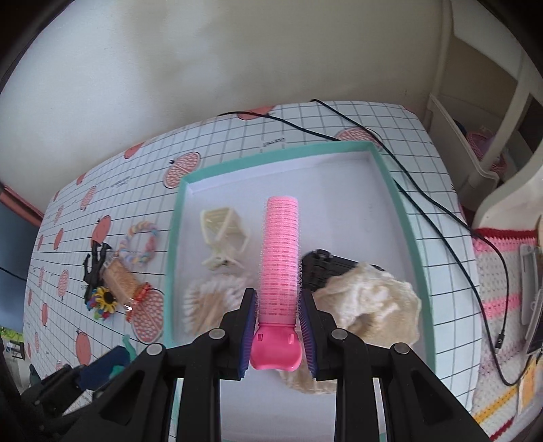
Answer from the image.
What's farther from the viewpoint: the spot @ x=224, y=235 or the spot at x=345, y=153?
the spot at x=345, y=153
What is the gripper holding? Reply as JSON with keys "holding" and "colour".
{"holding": "long textured object", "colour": "pink"}
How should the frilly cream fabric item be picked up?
Pinch a fold of the fabric gently and lift slowly so it doesn't snag.
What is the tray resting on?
A table with a patterned cover
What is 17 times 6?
102
